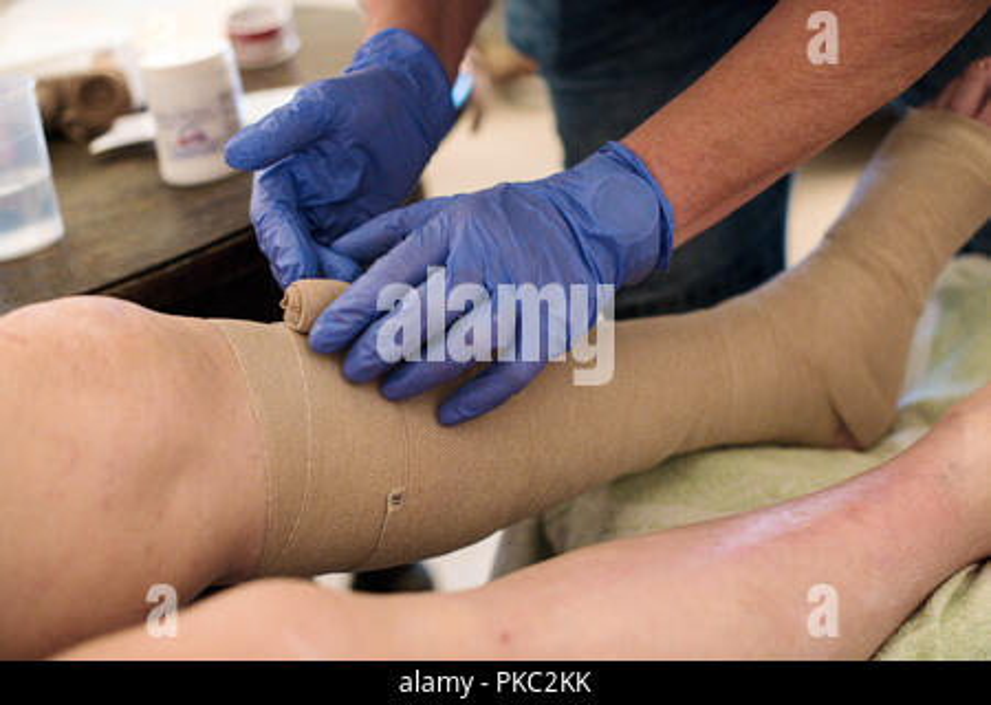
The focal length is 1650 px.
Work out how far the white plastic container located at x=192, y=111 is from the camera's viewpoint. 1102 mm
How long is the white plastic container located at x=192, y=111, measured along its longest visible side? 91 mm
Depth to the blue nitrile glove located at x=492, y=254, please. 900 mm
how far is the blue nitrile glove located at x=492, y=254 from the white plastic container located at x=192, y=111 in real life 305 mm
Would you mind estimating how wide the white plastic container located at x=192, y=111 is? 60 mm
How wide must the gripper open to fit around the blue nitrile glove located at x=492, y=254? 106 mm
